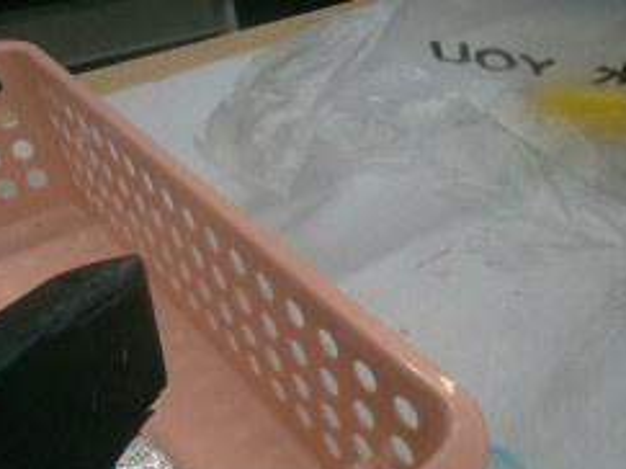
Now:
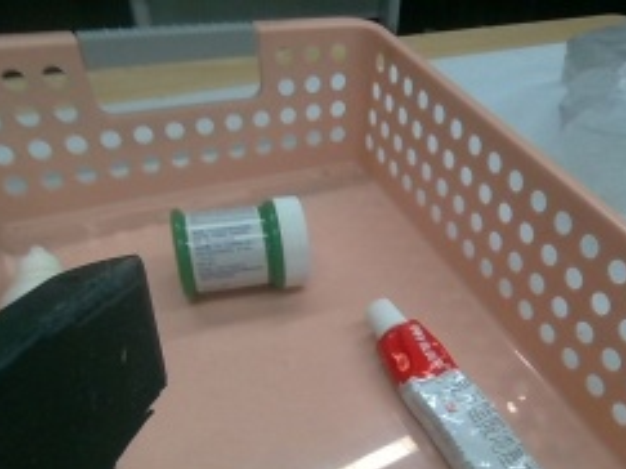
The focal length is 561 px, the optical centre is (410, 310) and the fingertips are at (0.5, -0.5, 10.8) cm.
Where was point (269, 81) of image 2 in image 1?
out of view
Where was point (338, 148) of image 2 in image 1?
[47, 192]
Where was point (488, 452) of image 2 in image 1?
out of view
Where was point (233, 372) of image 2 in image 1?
out of view
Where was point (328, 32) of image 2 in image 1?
out of view
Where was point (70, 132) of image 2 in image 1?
out of view
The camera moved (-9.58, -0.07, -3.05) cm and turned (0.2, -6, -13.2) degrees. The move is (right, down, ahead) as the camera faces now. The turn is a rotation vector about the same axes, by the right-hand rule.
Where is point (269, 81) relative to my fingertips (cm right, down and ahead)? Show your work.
Match in image 1: out of view, so can't triangulate
Depth by eye ≈ 29.0 cm
Right of the camera = (x - centre x) × depth / focal length = (269 - 410) × 29.0 / 561 = -7.3 cm
Down from the camera = (y - centre y) × depth / focal length = (81 - 310) × 29.0 / 561 = -11.8 cm
From the fingertips = (right, down, depth) - fingertips = (-7.3, -11.8, 29.0) - (0.5, -0.5, 10.8) = (-7.8, -11.3, 18.2) cm
Would closing now pinch that exact spot? no
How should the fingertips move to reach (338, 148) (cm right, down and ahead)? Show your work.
Match in image 1: (47, 192)
Lens distortion: small
Corrected for the turn = (47, 192) rotated by (-0.2, 6, 13.2) degrees = (158, 132)
Shift in x = 158 - 338 = -180 px
Pixels from centre = 158 - 410 = -252 px
Depth = (focal length × move right - pixels from centre × move ahead) / shift = (561 × (-9.58) - (-252) × (-3.05)) / (-180) = (-5374.38 - 768.6) / (-180) = -6142.98 / (-180) = 34.1 cm
Right of the camera = (x - centre x) × depth / focal length = (338 - 410) × 34.1 / 561 = -4.4 cm
Down from the camera = (y - centre y) × depth / focal length = (148 - 310) × 34.1 / 561 = -9.8 cm
From the fingertips = (right, down, depth) - fingertips = (-4.4, -9.8, 34.1) - (0.5, -0.5, 10.8) = (-4.9, -9.3, 23.3) cm
Would closing now pinch that exact spot? no
